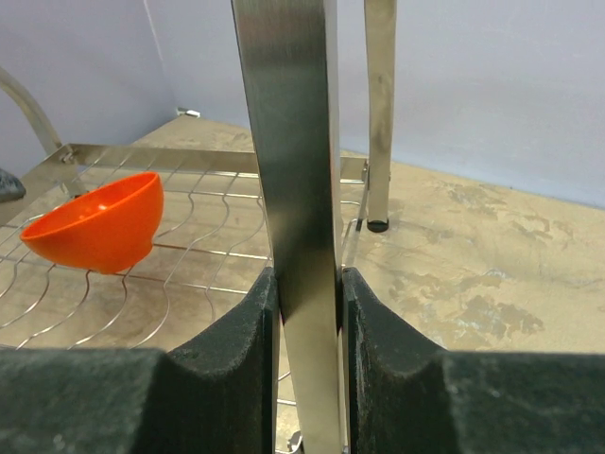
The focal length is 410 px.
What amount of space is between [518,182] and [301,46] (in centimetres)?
48.4

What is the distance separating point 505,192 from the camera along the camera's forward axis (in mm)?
460

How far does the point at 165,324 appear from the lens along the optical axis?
0.366 meters

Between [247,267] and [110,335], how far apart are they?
0.135 meters

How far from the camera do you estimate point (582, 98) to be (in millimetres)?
406

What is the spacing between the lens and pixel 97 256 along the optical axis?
1.014ft

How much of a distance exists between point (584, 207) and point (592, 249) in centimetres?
6.8

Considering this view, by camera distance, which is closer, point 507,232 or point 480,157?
point 507,232

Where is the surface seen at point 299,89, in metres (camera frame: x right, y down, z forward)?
(-0.001, -0.028, 0.083)

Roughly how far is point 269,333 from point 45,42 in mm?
640

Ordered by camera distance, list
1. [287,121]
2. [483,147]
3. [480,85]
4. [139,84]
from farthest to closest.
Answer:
1. [139,84]
2. [483,147]
3. [480,85]
4. [287,121]

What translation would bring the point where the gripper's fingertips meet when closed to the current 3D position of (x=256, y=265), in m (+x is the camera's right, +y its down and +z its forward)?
(-0.049, 0.021, 0.262)

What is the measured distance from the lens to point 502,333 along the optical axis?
0.321 m

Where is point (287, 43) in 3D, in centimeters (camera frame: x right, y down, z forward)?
(-0.3, -3.5, 7.8)

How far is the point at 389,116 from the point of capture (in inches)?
13.48

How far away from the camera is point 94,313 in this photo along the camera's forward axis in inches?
15.14

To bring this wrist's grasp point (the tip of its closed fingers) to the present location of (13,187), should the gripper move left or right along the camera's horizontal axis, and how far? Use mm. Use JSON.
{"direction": "left", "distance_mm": 168}

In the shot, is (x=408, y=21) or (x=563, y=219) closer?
(x=563, y=219)

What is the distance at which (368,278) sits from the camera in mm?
381

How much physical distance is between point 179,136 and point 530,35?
495 mm

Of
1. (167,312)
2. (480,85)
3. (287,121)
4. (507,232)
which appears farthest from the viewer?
(480,85)

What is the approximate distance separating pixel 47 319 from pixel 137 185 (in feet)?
0.511

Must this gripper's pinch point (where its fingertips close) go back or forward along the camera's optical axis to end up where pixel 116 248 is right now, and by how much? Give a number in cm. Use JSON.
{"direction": "forward", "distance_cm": 16.3}

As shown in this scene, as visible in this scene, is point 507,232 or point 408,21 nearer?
point 507,232

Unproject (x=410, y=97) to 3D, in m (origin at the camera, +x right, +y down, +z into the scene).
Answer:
(0.134, -0.159, 0.504)

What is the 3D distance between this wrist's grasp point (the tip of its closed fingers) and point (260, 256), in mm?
274

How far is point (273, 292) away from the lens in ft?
0.365
